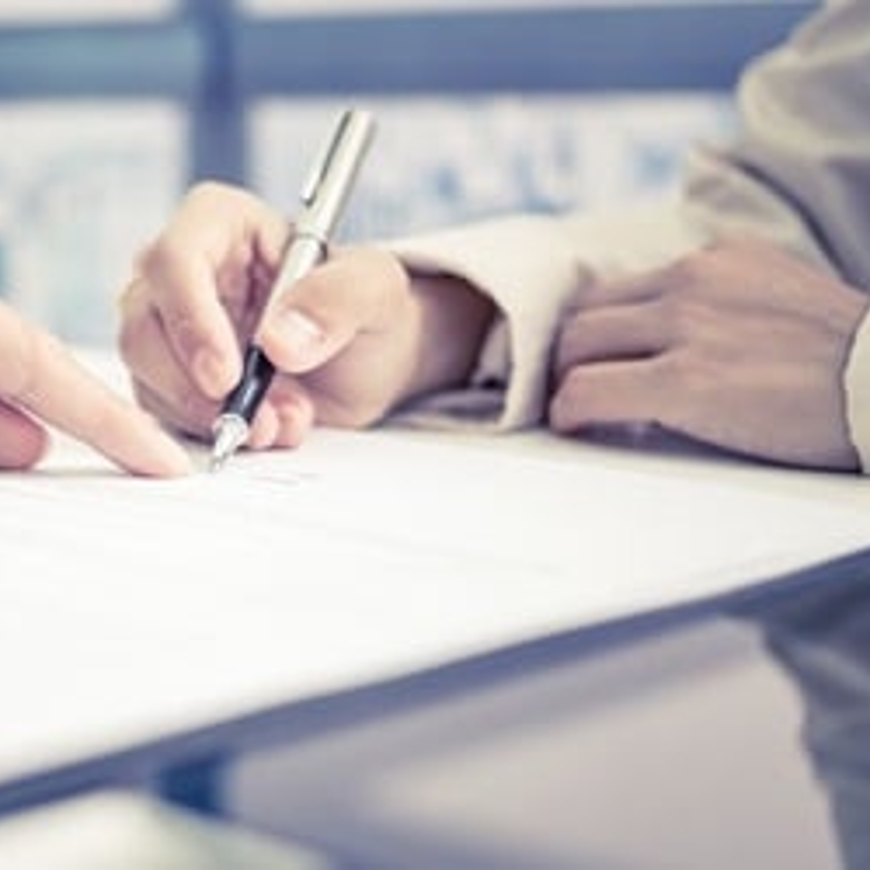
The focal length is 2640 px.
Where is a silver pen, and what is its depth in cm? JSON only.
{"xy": [297, 266], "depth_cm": 87.1}
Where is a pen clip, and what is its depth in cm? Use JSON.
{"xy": [335, 175], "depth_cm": 89.8}
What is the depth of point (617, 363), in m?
0.874
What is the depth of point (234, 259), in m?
0.905
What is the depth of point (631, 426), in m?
0.888
